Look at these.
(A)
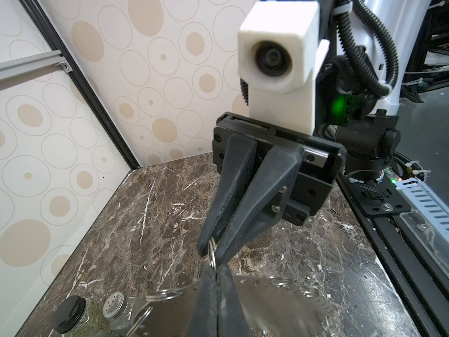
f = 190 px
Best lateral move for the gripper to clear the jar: right.
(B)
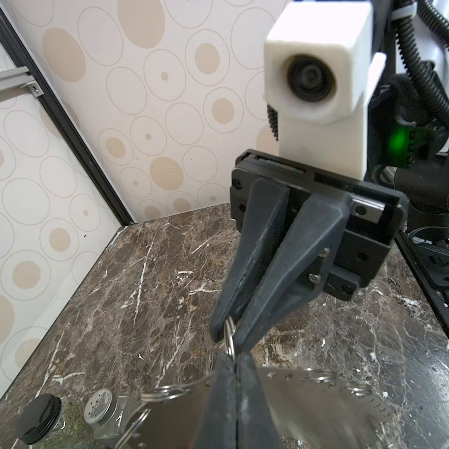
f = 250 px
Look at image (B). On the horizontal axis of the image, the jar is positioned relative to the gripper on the left.
